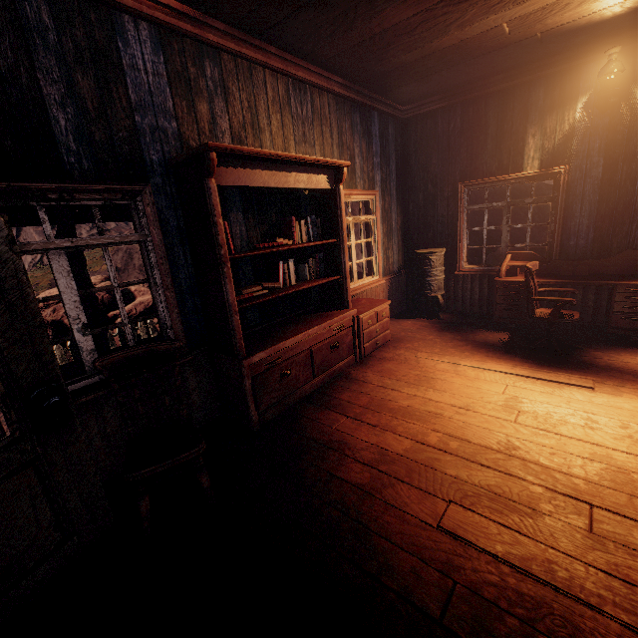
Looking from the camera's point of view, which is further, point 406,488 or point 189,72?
point 189,72

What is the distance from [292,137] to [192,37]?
4.70 ft

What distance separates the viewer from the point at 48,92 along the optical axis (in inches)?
89.8

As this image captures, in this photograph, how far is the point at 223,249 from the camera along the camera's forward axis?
9.34ft

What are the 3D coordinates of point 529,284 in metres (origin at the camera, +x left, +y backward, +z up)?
(-2.87, -4.35, 0.47)

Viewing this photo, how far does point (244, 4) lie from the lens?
9.52ft

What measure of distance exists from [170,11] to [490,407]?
4757mm

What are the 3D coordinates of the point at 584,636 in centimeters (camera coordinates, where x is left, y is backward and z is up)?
(-125, -150, -149)

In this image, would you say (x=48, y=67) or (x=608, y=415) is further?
(x=608, y=415)

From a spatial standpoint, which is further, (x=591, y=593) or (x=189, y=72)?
(x=189, y=72)

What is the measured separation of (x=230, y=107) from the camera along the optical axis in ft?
11.1

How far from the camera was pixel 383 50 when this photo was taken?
12.9ft

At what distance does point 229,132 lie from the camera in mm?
3410

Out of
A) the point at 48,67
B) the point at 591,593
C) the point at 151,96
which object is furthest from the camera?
the point at 151,96

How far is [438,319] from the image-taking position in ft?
20.3

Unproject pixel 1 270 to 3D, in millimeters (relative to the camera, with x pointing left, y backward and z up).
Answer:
(1707, -1715, 260)

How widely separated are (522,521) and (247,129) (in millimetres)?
4316

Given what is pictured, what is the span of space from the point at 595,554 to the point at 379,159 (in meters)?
5.79

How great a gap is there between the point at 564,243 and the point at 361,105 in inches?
156

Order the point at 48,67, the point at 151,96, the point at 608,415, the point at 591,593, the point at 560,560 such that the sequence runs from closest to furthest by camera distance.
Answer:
the point at 591,593 < the point at 560,560 < the point at 48,67 < the point at 151,96 < the point at 608,415

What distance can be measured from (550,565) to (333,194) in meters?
3.95

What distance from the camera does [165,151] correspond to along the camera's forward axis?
9.62 feet

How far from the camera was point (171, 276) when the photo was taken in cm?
310
